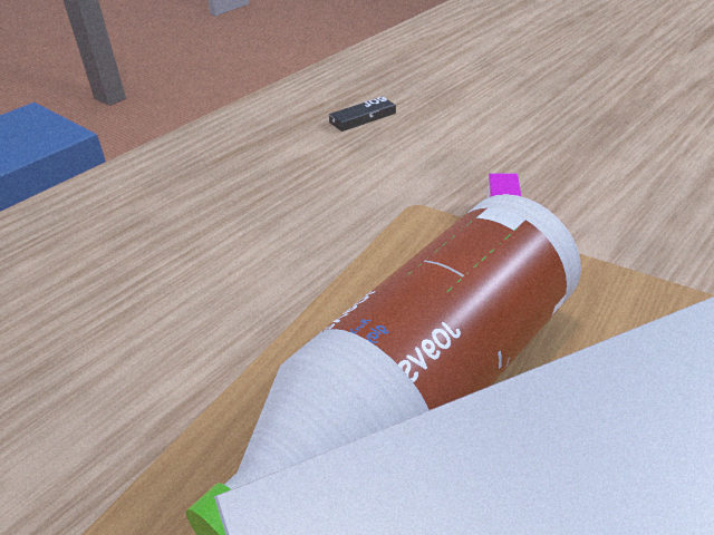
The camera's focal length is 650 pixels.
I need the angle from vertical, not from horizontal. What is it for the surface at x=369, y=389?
65°

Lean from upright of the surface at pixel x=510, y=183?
90°

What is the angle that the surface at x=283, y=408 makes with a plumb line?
57°

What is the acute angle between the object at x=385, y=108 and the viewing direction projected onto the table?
59°

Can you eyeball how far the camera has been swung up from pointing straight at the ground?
51°

